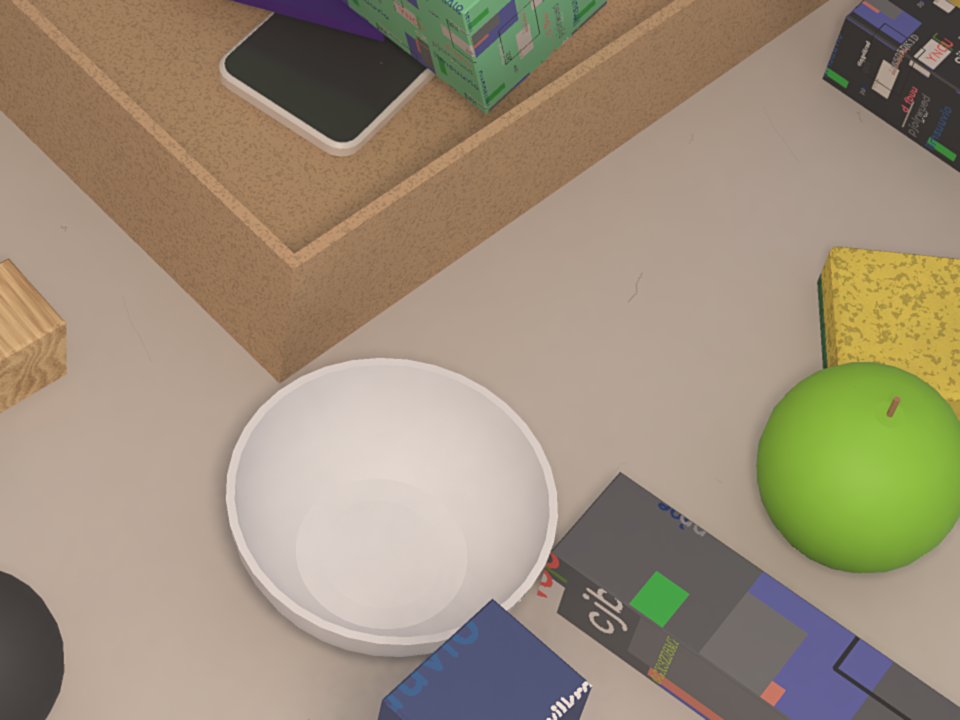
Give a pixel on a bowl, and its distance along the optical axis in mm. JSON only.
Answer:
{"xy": [389, 504], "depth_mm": 909}

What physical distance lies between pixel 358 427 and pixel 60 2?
252 mm

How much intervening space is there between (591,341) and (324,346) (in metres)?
0.108

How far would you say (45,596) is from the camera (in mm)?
872

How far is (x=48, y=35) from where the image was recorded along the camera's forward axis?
36.32 inches

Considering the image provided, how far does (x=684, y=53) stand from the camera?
1.009 m

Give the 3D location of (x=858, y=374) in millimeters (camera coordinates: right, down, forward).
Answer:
(140, 5, 892)

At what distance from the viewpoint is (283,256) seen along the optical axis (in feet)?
2.883

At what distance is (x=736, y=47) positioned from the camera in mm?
1049

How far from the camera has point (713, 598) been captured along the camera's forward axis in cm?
86.7

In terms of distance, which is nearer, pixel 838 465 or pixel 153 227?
pixel 838 465

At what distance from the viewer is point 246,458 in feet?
2.859

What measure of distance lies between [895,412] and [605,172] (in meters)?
0.198

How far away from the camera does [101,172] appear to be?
95.4cm

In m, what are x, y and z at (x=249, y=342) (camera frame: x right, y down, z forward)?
(-0.089, -0.007, 0.937)

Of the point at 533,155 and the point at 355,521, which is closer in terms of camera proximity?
the point at 355,521

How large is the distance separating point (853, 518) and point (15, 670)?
0.301 meters

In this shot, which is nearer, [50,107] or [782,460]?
[782,460]
